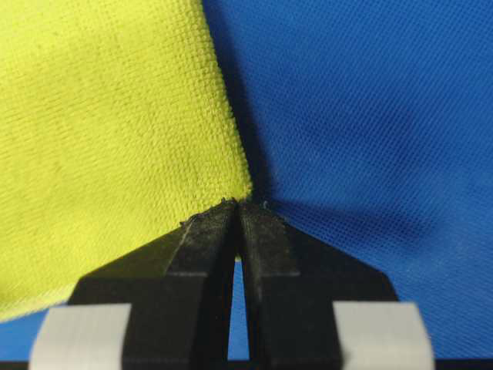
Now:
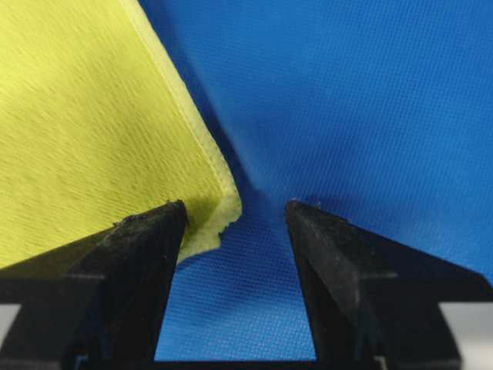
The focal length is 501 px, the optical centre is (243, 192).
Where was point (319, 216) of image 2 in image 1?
on the gripper
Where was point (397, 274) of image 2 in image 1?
on the gripper
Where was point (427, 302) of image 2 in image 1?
on the gripper
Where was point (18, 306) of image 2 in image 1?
on the gripper
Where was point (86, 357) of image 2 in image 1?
on the gripper
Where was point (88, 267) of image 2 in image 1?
on the gripper
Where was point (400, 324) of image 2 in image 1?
on the gripper
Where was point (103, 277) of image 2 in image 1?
on the gripper
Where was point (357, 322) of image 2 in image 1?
on the gripper
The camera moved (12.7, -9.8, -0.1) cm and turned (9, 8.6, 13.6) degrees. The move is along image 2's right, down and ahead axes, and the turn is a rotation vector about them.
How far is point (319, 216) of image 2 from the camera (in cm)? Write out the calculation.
In image 1: it moves with the camera, so can't triangulate
Depth by eye: about 13.4 cm
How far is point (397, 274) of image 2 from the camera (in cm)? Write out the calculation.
In image 1: it moves with the camera, so can't triangulate
Depth by eye: about 8.7 cm
